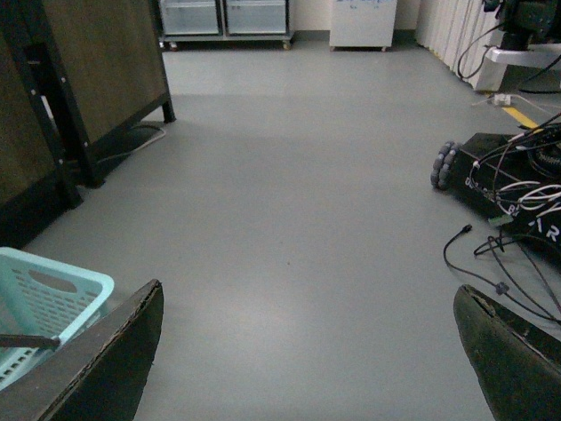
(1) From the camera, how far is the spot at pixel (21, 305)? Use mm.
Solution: 681 mm.
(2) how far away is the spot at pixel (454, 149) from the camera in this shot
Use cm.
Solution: 107.1 cm or so.
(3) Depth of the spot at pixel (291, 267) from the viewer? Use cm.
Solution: Roughly 88.1 cm from the viewpoint.
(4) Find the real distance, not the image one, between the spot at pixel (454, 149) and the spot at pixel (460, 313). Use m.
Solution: Best guess: 1.107 m.
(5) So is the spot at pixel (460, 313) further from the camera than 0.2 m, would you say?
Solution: No.
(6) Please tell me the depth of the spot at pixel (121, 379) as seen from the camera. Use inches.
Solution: 3.0 in, roughly.
